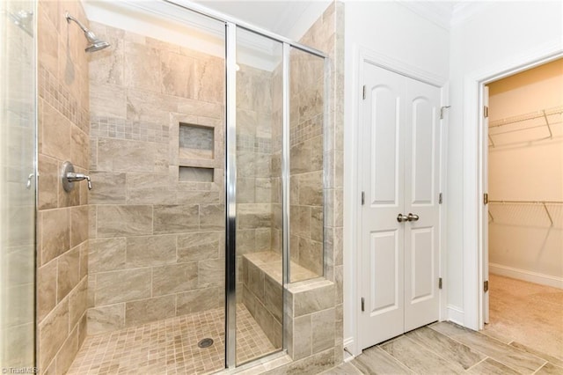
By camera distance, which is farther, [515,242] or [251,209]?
[515,242]

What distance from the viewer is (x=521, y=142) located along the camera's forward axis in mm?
3049

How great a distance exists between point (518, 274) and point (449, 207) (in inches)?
83.2

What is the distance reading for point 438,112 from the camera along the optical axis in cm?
203

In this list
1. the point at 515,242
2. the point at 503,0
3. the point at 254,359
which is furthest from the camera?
the point at 515,242

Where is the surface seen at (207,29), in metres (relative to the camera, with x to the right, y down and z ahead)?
(-0.67, -1.43, 2.15)

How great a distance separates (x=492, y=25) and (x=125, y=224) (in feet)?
10.8

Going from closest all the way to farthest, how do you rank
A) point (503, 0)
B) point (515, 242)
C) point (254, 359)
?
point (254, 359), point (503, 0), point (515, 242)

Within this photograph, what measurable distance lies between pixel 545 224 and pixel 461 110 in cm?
219

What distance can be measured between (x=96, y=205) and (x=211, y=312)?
132 centimetres

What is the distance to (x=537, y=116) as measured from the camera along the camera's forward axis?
2.89 metres

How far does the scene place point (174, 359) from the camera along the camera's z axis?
154 cm

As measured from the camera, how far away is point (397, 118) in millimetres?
1826

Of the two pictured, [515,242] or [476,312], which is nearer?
[476,312]

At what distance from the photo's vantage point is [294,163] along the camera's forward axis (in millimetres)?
1693

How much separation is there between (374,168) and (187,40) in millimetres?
1959

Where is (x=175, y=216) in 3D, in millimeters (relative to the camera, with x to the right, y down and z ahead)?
(-932, 259, 2084)

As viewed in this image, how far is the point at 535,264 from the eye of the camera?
9.62 ft

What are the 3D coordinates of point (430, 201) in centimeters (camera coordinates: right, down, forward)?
(125, 11, 199)

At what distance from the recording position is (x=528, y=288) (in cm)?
274

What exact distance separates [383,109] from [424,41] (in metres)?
0.78

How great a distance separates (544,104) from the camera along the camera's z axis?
285cm
